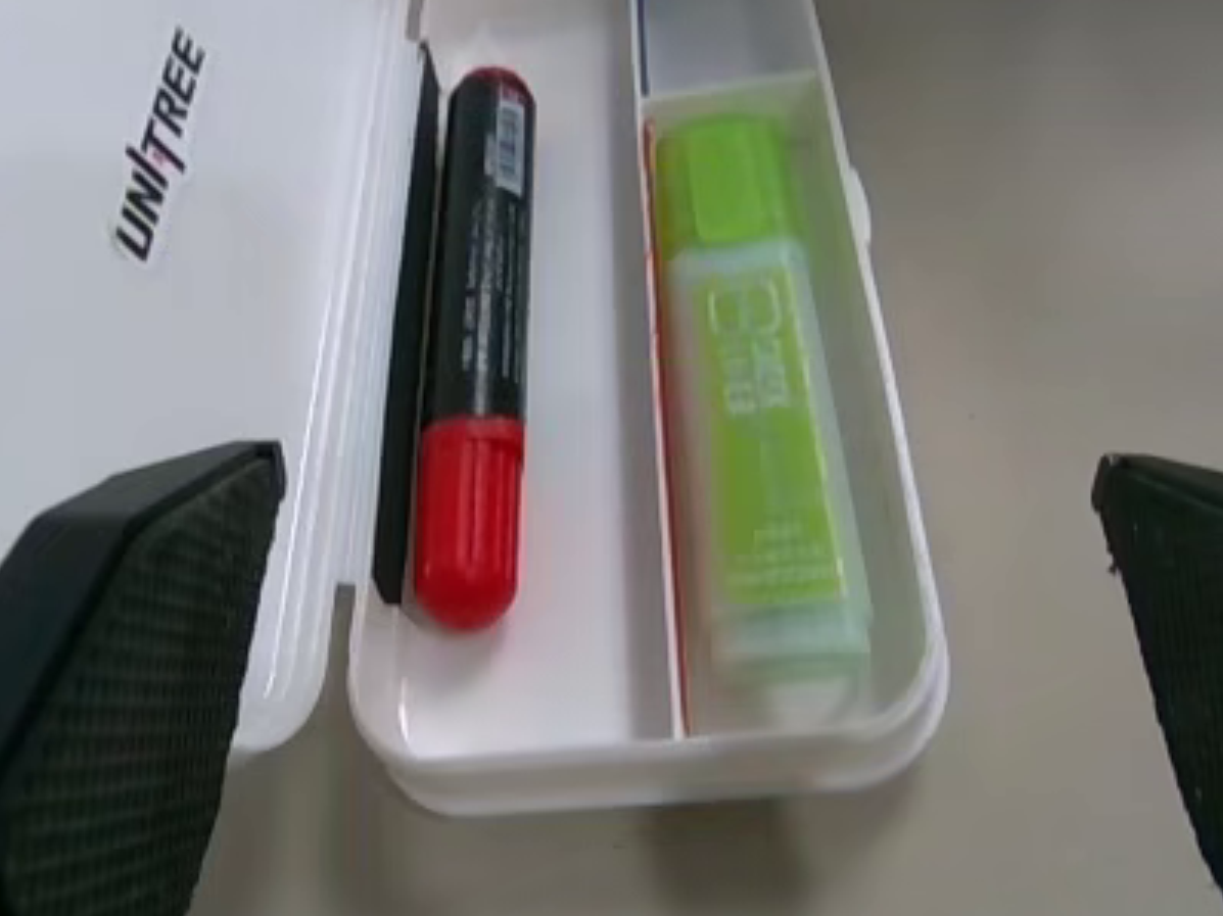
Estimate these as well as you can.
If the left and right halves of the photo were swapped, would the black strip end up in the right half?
Yes

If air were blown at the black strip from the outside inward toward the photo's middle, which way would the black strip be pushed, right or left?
Right

